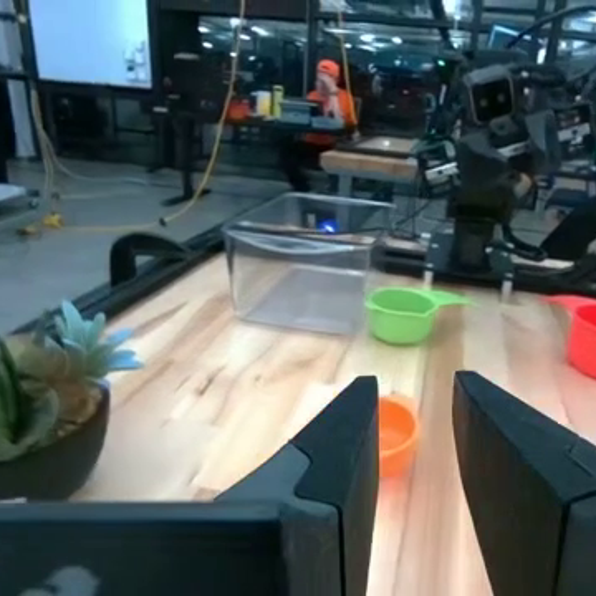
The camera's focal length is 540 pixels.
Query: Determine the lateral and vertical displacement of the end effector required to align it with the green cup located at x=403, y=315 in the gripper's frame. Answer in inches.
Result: The gripper should go 1.1 inches right and 5.4 inches down.
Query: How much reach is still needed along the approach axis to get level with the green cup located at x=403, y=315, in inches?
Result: Around 15.9 inches to go.
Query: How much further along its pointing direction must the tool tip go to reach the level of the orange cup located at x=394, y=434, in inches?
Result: The orange cup located at x=394, y=434: 9.3 inches.
